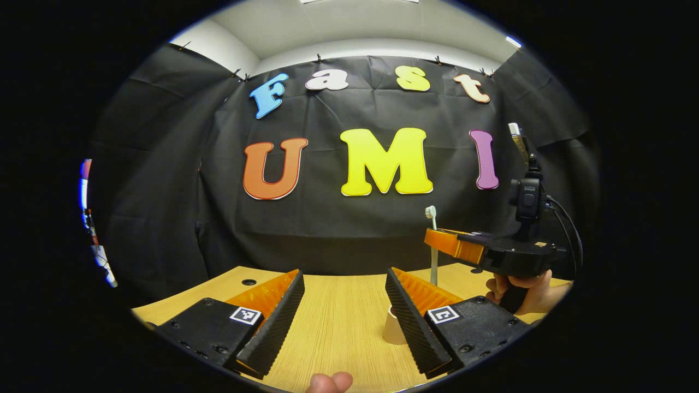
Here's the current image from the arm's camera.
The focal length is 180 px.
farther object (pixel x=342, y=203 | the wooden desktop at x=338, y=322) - pixel x=342, y=203
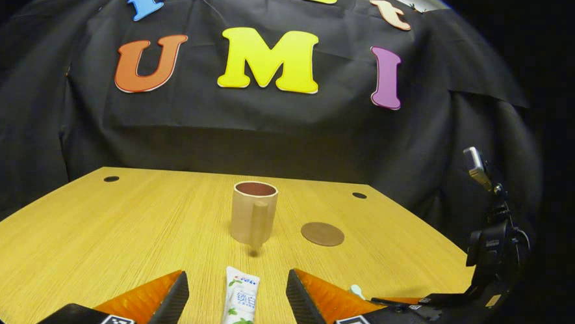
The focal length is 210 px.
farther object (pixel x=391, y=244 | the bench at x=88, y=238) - pixel x=391, y=244
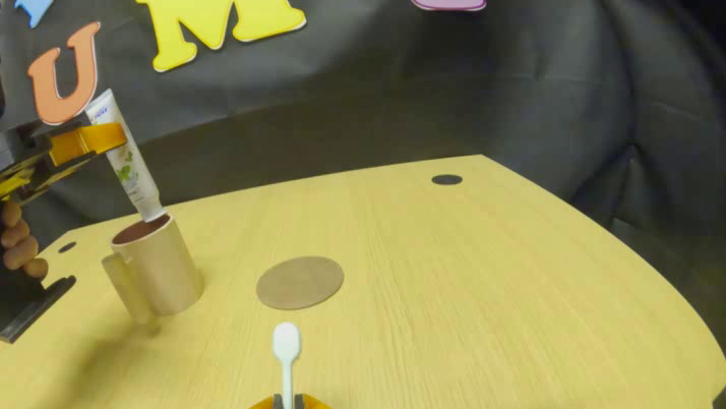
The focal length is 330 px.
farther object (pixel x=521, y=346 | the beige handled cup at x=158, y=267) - the beige handled cup at x=158, y=267
